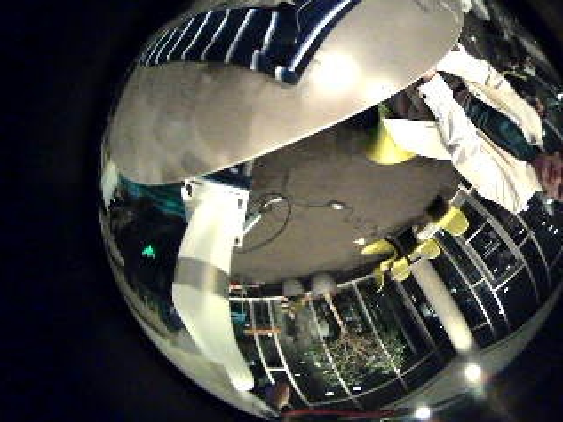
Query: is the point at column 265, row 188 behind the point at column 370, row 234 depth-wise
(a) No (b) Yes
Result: (a)
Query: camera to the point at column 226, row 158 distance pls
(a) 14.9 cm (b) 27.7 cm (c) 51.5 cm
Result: (a)
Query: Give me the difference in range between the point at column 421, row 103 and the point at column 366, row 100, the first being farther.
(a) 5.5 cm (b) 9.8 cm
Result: (a)
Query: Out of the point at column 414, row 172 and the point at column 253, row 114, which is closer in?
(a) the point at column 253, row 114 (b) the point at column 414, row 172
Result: (a)
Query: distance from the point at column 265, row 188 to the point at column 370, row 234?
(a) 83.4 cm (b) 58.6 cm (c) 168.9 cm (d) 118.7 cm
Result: (c)
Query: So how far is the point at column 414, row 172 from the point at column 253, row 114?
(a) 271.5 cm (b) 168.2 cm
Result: (b)
